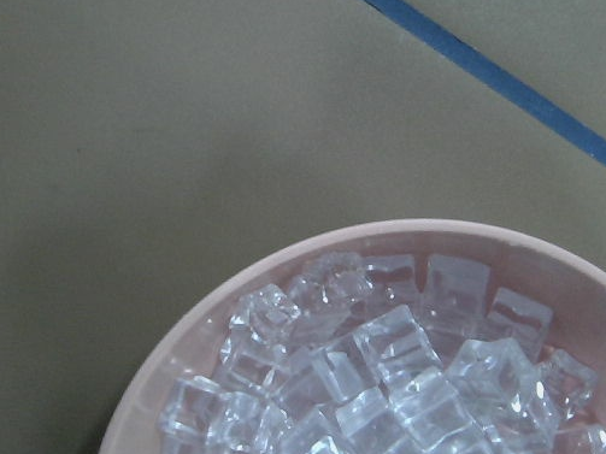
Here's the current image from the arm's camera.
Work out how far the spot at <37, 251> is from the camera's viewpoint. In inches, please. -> 10.0 in.
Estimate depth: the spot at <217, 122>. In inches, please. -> 10.0 in.
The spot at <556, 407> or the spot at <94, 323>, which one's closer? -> The spot at <556, 407>.
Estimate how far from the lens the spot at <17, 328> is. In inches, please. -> 10.1 in.
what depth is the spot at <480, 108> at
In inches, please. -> 10.1 in.
